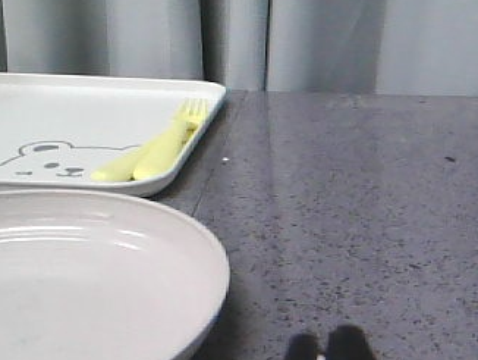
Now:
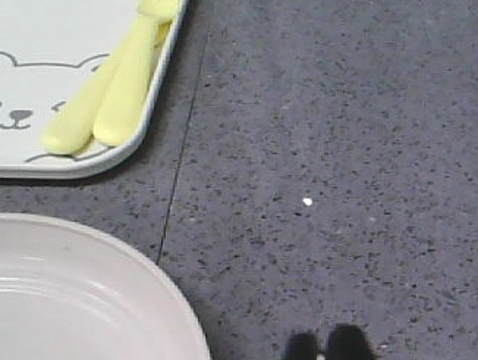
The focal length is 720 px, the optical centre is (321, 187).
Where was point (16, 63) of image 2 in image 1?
[72, 146]
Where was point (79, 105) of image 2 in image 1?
[123, 161]
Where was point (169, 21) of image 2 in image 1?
[195, 127]
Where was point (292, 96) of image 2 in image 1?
[291, 170]
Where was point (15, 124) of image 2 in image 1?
[69, 174]
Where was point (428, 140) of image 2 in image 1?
[400, 193]
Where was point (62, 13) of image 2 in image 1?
[110, 125]
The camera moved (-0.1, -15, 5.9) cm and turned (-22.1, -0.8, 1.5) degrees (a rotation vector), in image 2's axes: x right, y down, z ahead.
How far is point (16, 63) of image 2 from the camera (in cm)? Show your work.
Match in image 1: (72, 146)
Lens distortion: small
With the camera's turn undone = (72, 146) rotated by (22.1, 0.8, -1.5) degrees = (53, -146)
Disparity in y = -146 - 63 = -209 px
Pixels from centre = -146 - 187 = -333 px
Depth = (focal length * move down - pixels from centre * move ahead) / disparity = (720 * (-15) - (-333) * 5.9) / (-209) = (-10800 - (-1964.7)) / (-209) = -8835.3 / (-209) = 42.3 cm
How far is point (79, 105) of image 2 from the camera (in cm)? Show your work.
Match in image 1: (123, 161)
Lens distortion: small
With the camera's turn undone = (123, 161) rotated by (22.1, 0.8, -1.5) degrees = (111, -129)
Disparity in y = -129 - 105 = -234 px
Pixels from centre = -129 - 187 = -316 px
Depth = (focal length * move down - pixels from centre * move ahead) / disparity = (720 * (-15) - (-316) * 5.9) / (-234) = (-10800 - (-1864.4)) / (-234) = -8935.6 / (-234) = 38.2 cm
